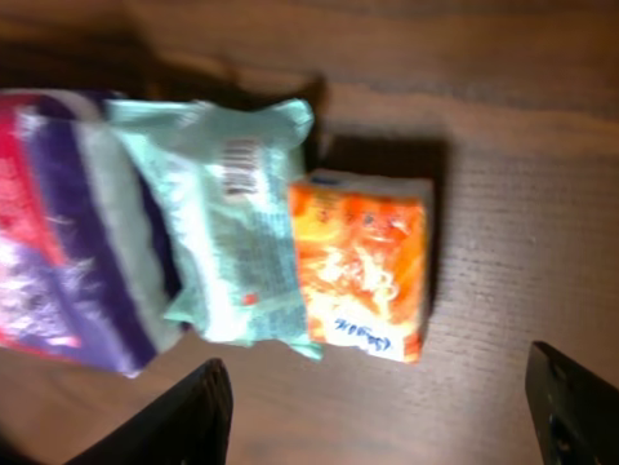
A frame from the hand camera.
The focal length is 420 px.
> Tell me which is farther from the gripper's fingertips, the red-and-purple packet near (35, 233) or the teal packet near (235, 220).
the red-and-purple packet
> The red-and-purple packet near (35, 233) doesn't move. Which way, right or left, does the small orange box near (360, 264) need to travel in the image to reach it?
left
